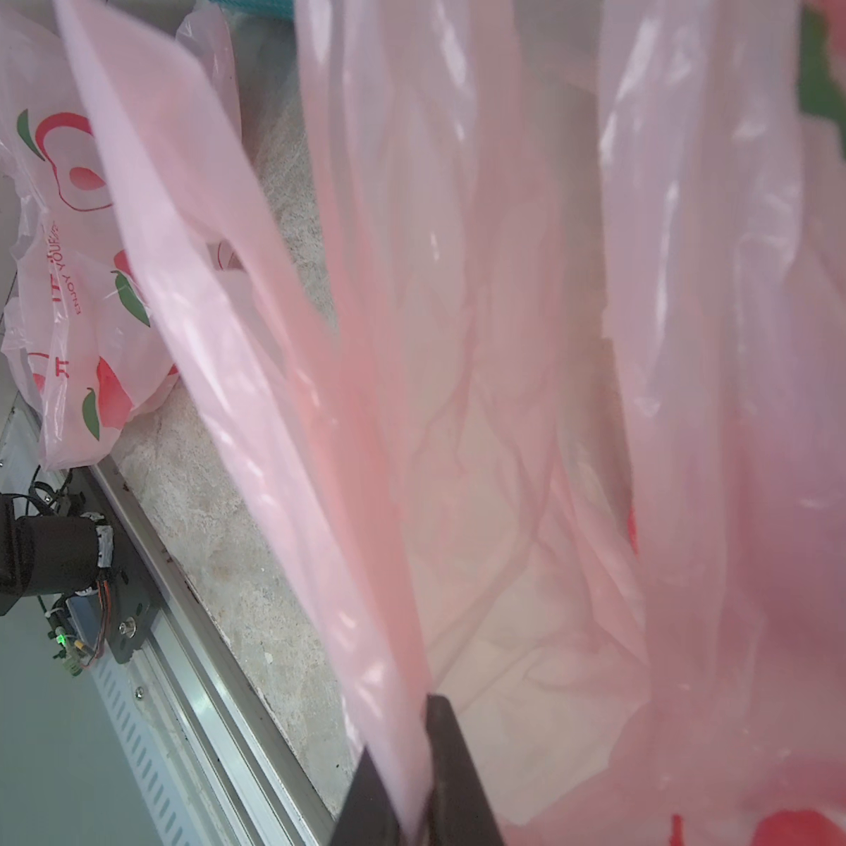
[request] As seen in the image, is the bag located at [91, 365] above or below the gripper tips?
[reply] Above.
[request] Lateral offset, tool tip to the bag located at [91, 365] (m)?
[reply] 0.241 m to the left.
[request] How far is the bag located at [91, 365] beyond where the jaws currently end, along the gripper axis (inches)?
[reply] Approximately 10.8 in.
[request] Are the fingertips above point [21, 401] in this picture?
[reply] No.
